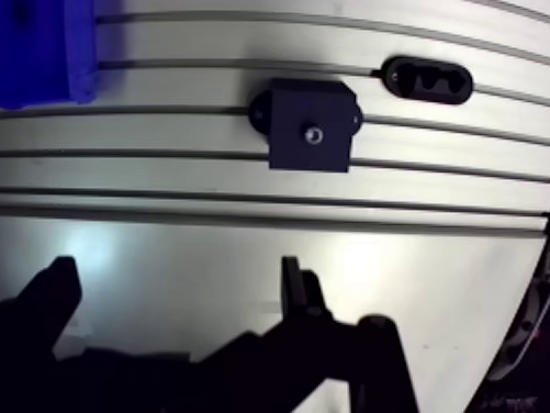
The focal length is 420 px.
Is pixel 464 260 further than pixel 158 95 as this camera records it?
Yes

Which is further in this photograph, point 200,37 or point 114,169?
point 114,169

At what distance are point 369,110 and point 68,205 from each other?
37.0 centimetres

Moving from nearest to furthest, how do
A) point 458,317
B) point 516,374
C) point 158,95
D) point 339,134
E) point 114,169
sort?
point 339,134
point 158,95
point 114,169
point 458,317
point 516,374

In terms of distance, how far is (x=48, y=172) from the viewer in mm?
453

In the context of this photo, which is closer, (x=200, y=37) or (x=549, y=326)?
(x=200, y=37)

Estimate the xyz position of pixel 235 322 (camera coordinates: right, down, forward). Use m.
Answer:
(-0.052, 0.153, 0.541)

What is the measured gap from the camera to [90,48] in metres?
0.374

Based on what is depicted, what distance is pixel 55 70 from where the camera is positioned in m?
0.401

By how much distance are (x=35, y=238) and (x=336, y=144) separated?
388 millimetres

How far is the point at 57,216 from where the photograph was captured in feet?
1.532

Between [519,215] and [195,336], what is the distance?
0.471 m

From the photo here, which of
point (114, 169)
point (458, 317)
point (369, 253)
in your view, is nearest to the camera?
point (114, 169)

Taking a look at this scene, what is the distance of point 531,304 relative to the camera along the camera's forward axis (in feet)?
1.764

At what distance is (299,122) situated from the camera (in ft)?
1.200

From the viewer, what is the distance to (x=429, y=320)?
54.9 centimetres

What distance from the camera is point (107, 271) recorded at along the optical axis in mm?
502

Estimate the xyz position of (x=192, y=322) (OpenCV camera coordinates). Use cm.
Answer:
(-10.9, 15.5, 54.1)

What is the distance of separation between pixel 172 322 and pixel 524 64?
0.551 metres

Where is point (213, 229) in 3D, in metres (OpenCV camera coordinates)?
(-0.070, 0.026, 0.478)

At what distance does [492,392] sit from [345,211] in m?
2.206

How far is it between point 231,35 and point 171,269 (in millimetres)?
283

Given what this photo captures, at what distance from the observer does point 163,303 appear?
52.7 cm
